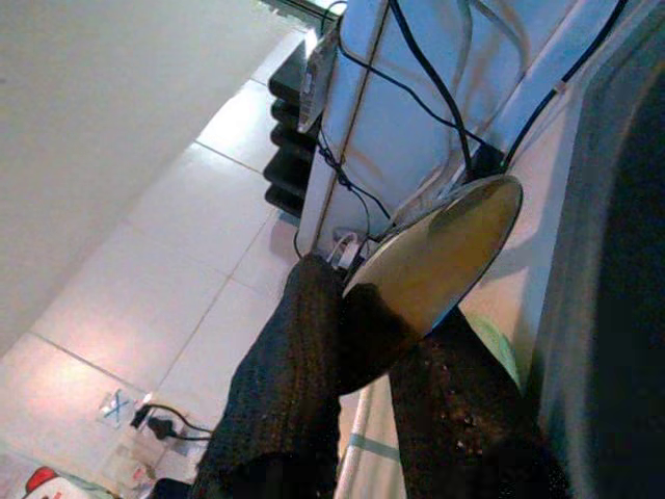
Q1. Which is closest to the camera between point <562, 242> and point <334, 374>?
A1. Point <334, 374>.

Q2. Which is closest to the camera between point <632, 139> and point <117, 381>?
A2. Point <632, 139>.

Q3. Which is closest to the camera between point <504, 76> and point <27, 461>?
A3. Point <504, 76>.

Q4. Estimate depth: point <618, 298>.
A4. 8.5 inches.

